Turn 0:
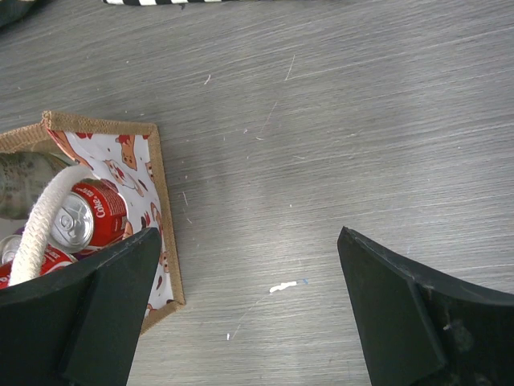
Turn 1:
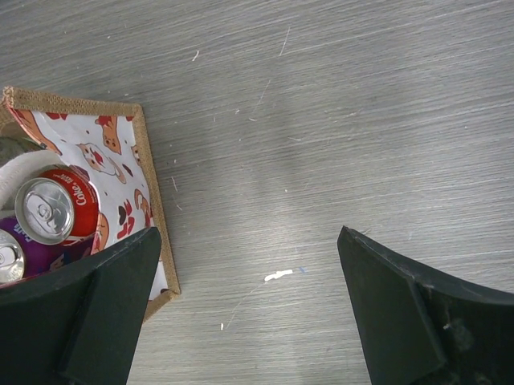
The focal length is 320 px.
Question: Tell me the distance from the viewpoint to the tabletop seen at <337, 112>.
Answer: 30.9 centimeters

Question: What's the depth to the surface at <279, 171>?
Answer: 32.6 centimeters

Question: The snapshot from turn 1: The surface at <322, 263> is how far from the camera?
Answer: 33.1 centimeters

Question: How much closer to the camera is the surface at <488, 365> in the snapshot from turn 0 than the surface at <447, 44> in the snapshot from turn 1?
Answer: 22.6 centimeters

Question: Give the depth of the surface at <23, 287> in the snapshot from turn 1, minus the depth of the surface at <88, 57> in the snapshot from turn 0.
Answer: -29.8 centimeters

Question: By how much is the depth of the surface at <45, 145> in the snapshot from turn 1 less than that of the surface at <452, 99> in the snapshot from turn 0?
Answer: 10.7 centimeters

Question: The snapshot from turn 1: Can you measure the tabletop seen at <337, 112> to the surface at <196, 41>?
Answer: 16.2 centimeters

